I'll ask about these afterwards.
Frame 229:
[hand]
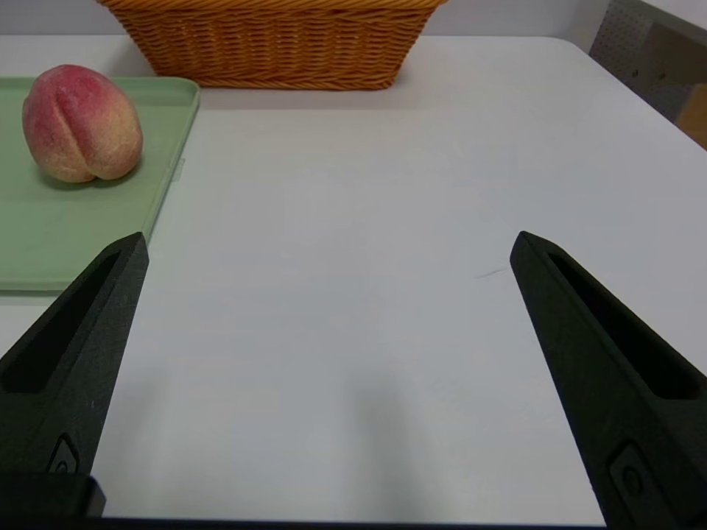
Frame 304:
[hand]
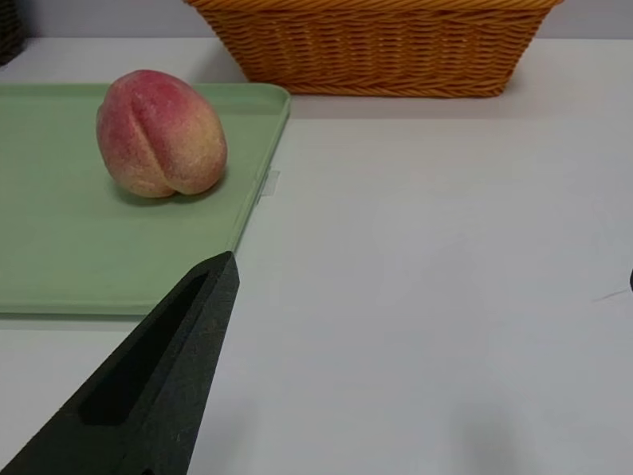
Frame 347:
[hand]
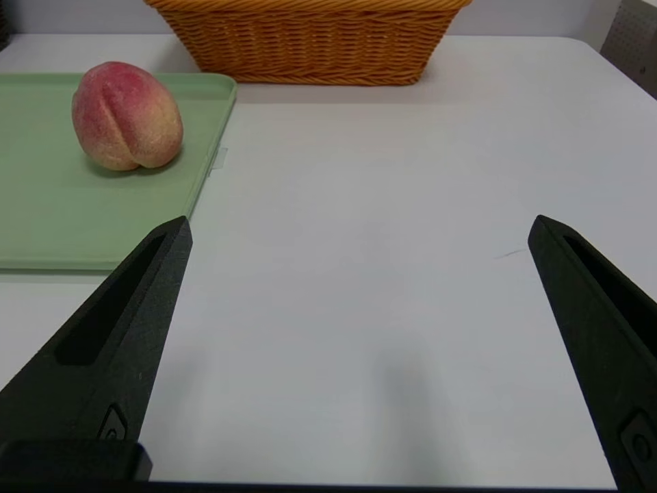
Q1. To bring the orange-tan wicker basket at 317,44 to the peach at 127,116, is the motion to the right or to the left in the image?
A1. left

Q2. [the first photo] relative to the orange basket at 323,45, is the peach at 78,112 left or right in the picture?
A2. left

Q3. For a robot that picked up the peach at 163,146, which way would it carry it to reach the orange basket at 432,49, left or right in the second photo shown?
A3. right

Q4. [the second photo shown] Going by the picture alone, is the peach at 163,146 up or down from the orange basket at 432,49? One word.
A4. down

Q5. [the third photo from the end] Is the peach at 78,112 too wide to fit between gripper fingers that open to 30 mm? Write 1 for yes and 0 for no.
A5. 1

